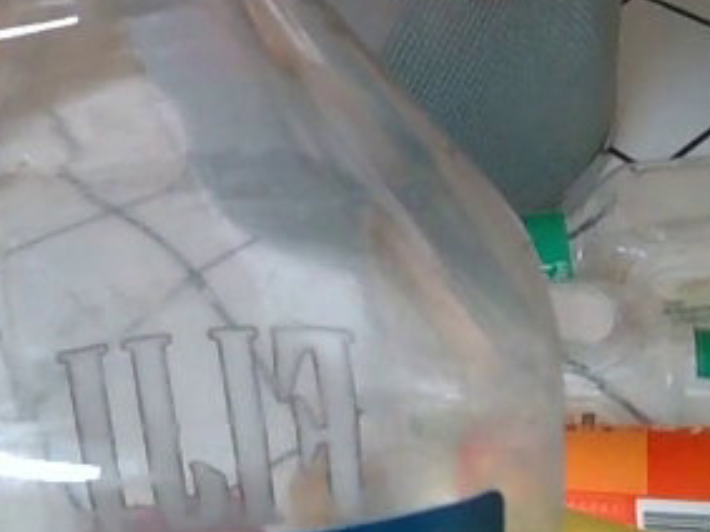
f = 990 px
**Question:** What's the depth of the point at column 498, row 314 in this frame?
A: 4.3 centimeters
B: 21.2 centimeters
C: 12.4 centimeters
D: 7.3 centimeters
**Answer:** D

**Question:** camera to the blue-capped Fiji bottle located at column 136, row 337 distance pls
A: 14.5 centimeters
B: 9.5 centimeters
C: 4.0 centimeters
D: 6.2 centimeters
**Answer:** D

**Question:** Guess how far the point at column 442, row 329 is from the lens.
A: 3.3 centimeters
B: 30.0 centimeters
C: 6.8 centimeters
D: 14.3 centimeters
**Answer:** C

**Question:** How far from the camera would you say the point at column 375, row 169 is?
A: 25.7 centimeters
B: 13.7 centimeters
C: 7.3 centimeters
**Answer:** C

